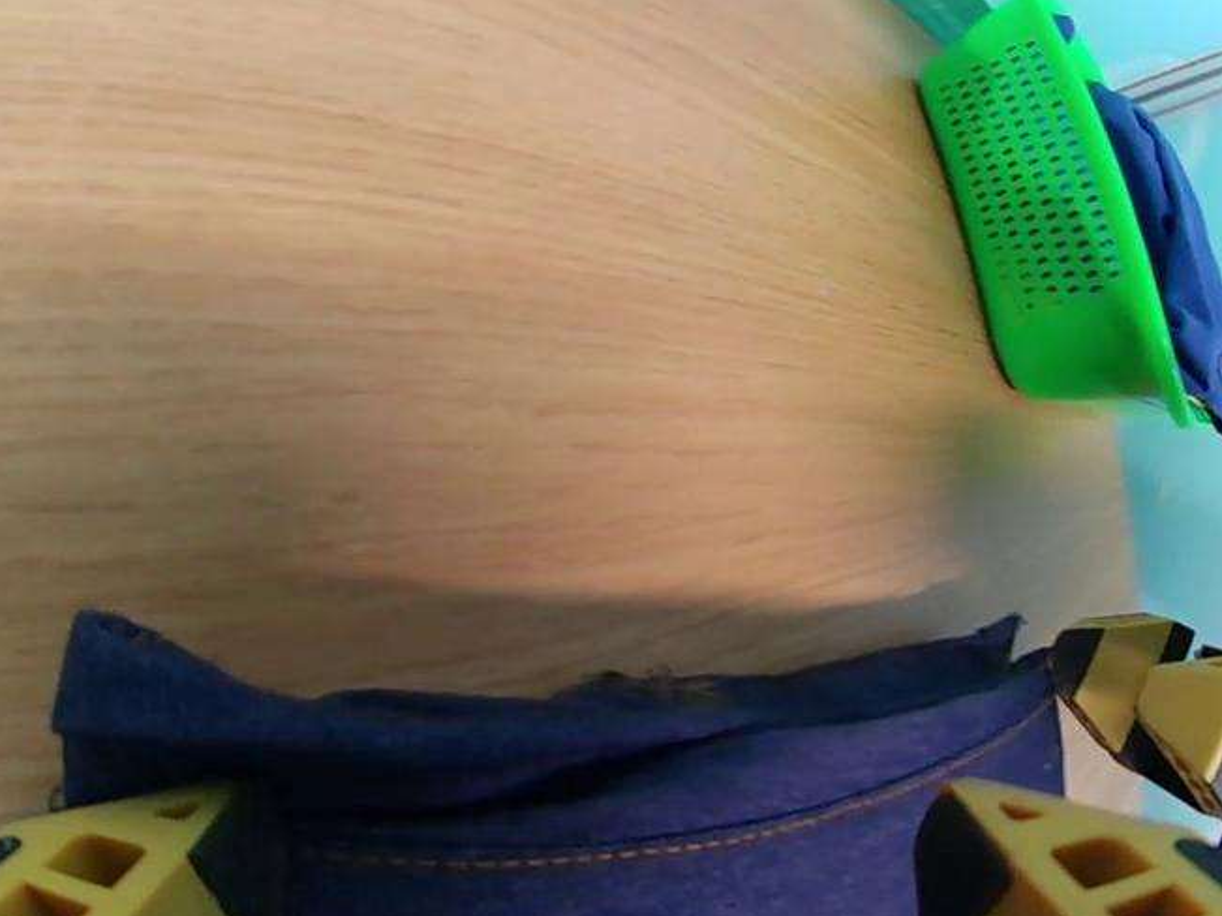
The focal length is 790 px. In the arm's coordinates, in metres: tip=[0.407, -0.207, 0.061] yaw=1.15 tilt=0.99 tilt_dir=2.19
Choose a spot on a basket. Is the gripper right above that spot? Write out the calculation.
Basket: at (1072, 306)
Going straight down, the gripper lands at: (499, 812)
Gap right in the picture ~ 0.272 m
Gap up in the picture ~ 0.180 m
Picture right, in the arm's axes = (cos(yaw), sin(yaw)) = (cos(1.15), sin(1.15)) = (0.408, 0.913)
Picture up, in the arm's axes = (-sin(yaw), cos(yaw)) = (-0.913, 0.408)
Move = gap right * picture right + gap up * picture up = 0.272 * (0.408, 0.913) + 0.180 * (-0.913, 0.408) = (-0.053, 0.322) m
Target = tip + move = (0.407, -0.207) + (-0.053, 0.322) = (0.354, 0.115) m
Length of the move = sqrt((-0.053)**2 + 0.322**2) = 0.326 m
Lined up (within 0.02 m)? 0.326 >= 0.02, so no
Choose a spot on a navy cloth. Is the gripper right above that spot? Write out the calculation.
Navy cloth: at (734, 888)
Going straight down, the gripper lands at: (499, 812)
Gap right in the picture ~ 0.054 m
Gap up in the picture ~ -0.022 m
Picture right, in the arm's axes = (cos(yaw), sin(yaw)) = (cos(1.15), sin(1.15)) = (0.408, 0.913)
Picture up, in the arm's axes = (-sin(yaw), cos(yaw)) = (-0.913, 0.408)
Move = gap right * picture right + gap up * picture up = 0.054 * (0.408, 0.913) + (-0.022) * (-0.913, 0.408) = (0.042, 0.040) m
Target = tip + move = (0.407, -0.207) + (0.042, 0.040) = (0.449, -0.167) m
Length of the move = sqrt(0.042**2 + 0.040**2) = 0.058 m
Lined up (within 0.02 m)? 0.058 >= 0.02, so no
